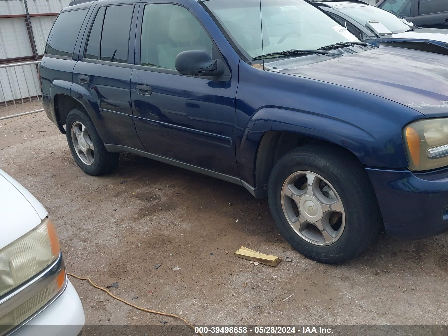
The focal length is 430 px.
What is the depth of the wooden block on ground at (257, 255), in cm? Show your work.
Edges: (236, 251), (279, 263)
Physical size ≈ 32.2 cm
Size in the image = √((279 - 236)² + (263 - 251)²) = 45 px
Distance = focal length · physical size / size in the image = 430 · 32.2 / 45 = 307.7 cm
